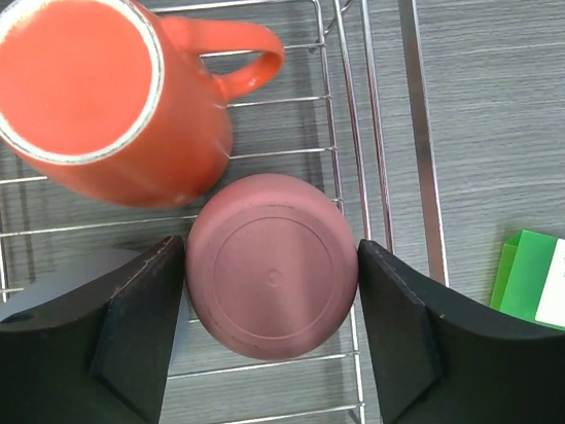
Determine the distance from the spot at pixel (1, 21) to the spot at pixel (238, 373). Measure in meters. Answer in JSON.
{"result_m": 0.216}

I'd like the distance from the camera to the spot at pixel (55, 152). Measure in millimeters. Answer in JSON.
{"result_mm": 120}

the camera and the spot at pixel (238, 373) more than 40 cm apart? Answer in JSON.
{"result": false}

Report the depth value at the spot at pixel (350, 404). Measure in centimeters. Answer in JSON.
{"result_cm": 25.8}

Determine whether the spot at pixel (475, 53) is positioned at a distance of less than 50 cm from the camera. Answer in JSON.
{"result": true}

